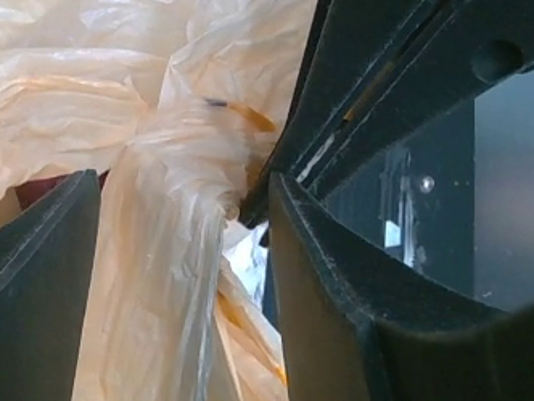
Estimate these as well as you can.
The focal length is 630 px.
[INFO] the peach plastic bag @ 116,31 left/right from fingers (inches; count left as positive): 1
[INFO] remaining stroke from fingertips to the peach plastic bag @ 116,31 (inches): 4
